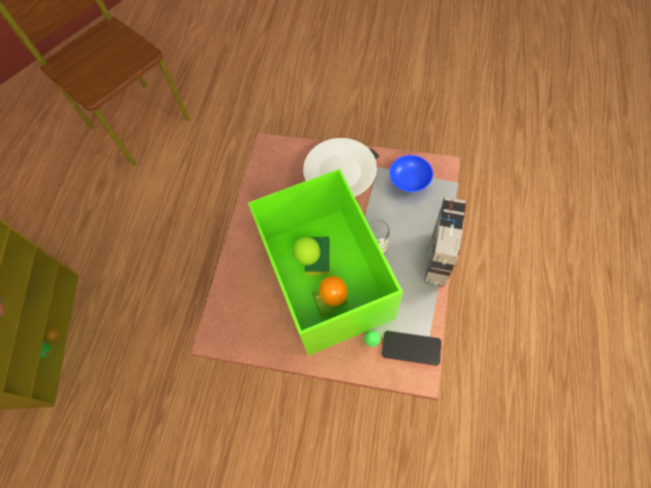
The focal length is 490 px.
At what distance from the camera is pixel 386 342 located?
4.302 ft

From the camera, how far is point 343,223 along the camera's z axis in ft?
4.849

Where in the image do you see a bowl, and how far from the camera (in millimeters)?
[411,173], 1538 millimeters

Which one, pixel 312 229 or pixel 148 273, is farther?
pixel 148 273

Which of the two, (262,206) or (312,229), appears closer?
(262,206)

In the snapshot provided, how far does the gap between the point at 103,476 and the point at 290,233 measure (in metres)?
1.309

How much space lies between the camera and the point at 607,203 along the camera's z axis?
91.16 inches

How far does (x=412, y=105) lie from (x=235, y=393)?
1719 mm

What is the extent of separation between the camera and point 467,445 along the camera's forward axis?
1.904 m

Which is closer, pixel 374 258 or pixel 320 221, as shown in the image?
pixel 374 258

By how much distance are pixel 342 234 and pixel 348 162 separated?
261 millimetres

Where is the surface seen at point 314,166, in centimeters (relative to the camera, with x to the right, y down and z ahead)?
(-3.4, -25.0, 156.7)

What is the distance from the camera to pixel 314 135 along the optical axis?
8.481ft

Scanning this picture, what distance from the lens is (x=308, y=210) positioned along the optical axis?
4.661 feet

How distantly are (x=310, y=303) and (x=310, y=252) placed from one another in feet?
0.492

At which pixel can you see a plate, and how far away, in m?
(343, 158), 1.581 m

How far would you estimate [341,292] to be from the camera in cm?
123.9

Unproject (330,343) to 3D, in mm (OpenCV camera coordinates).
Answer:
(12, 262, 1290)

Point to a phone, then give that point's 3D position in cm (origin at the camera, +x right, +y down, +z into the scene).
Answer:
(411,348), at (22.9, 27.7, 130.0)

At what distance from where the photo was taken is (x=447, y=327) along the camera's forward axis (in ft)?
6.912

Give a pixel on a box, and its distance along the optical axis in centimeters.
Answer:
[446,241], 120.4 centimeters
